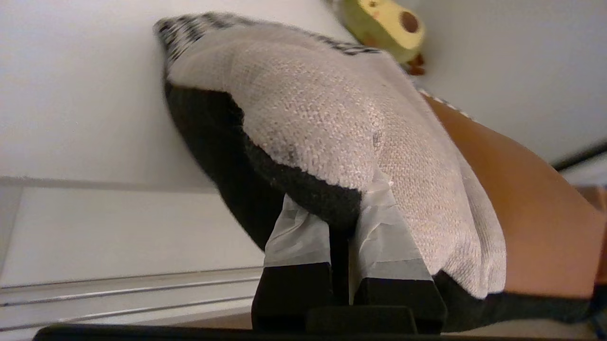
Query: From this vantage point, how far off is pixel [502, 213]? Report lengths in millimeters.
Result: 197
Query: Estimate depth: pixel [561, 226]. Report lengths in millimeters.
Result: 214
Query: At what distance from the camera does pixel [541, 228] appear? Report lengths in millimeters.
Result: 205
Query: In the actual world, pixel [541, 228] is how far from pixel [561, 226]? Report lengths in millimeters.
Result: 22
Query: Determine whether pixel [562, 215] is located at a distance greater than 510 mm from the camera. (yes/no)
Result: No.
